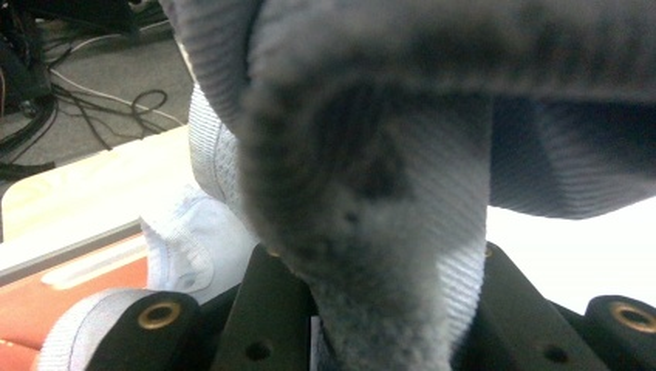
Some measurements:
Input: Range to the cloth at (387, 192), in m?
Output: 0.055
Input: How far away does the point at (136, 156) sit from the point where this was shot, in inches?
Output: 15.8
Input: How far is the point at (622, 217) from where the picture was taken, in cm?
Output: 35.6
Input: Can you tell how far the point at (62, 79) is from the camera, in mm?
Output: 1375
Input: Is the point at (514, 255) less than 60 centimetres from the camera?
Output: yes
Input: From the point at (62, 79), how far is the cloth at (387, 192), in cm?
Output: 177.9
